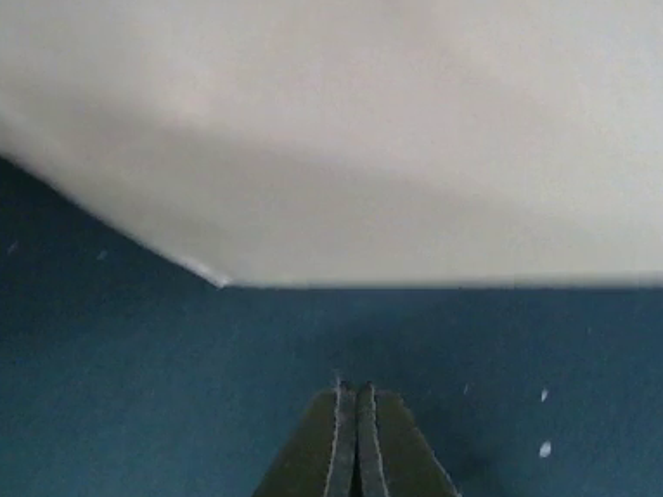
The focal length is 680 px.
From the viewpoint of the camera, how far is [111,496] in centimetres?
17.8

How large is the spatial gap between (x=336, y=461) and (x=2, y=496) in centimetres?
12.9

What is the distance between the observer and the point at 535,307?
0.239m

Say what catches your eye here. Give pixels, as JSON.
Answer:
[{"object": "open paper bag", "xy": [400, 14]}]

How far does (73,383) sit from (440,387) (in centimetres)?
10.9

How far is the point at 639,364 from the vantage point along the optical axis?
0.830 feet

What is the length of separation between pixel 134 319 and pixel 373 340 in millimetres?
72

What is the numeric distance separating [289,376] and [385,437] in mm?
126

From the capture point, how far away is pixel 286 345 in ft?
0.662

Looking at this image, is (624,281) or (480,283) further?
(624,281)

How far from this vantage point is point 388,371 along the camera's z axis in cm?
21.3

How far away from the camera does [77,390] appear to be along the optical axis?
0.178 metres

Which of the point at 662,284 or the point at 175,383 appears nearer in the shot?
the point at 175,383

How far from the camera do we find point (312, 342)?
20.5cm

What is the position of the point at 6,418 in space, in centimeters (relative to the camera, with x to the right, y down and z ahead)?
(-7.9, 4.1, 17.1)

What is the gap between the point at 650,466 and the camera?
0.810ft

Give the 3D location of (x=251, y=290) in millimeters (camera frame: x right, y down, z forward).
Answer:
(-23, 12, 200)

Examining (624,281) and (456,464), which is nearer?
(456,464)
